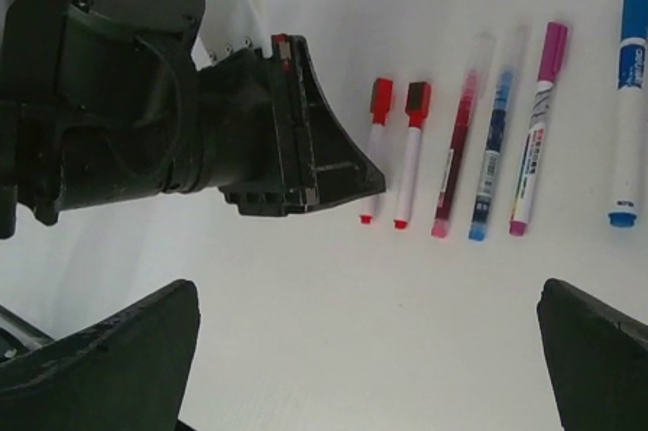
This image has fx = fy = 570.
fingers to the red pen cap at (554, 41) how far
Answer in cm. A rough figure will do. approx. 27cm
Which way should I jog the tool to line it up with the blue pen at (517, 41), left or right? right
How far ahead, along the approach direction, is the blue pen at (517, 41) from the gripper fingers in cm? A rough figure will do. approx. 25cm
